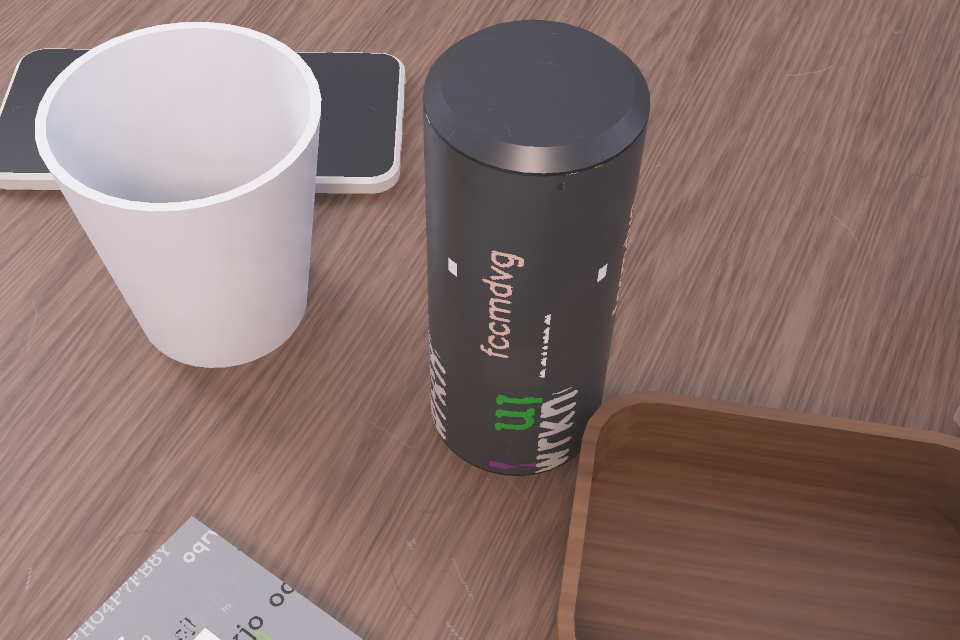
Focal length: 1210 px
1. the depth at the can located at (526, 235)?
About 28 centimeters.
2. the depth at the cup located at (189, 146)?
About 39 centimeters.
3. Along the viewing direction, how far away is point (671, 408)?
About 35 centimeters.
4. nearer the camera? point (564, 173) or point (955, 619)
Point (564, 173).
